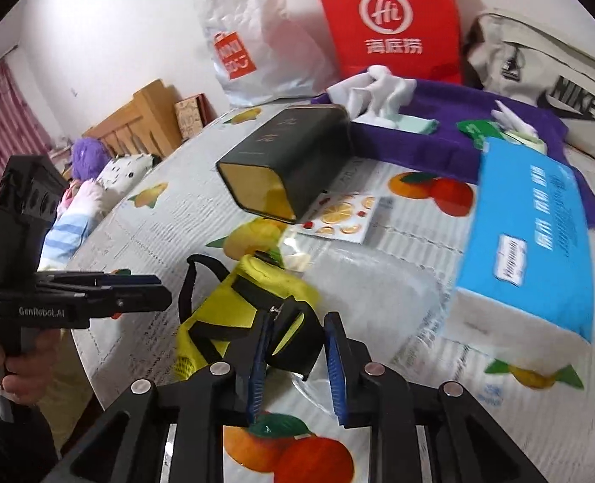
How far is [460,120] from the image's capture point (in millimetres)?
279

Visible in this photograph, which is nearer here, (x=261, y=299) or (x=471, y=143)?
(x=261, y=299)

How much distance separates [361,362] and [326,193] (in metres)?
0.189

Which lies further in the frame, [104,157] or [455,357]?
[104,157]

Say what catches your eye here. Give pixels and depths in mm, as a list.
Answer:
- dark tin (287, 162): 195 mm

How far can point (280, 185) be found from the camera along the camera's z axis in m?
0.198

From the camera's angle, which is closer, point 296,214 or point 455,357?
point 455,357

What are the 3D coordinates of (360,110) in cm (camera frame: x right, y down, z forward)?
(7.8, -16.4, 29.0)

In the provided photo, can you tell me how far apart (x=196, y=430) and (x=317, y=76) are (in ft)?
1.725

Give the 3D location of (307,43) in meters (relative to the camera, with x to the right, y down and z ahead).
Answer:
(0.018, -0.370, 0.387)

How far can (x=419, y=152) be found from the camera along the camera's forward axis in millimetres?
223

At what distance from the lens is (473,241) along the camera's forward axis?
0.110 meters

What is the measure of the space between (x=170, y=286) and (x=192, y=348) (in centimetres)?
9.2

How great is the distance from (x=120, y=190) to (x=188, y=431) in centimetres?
125.5

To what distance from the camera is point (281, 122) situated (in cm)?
23.9

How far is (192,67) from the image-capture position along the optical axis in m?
0.688

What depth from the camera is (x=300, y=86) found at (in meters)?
0.429

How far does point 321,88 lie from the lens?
44.0 cm
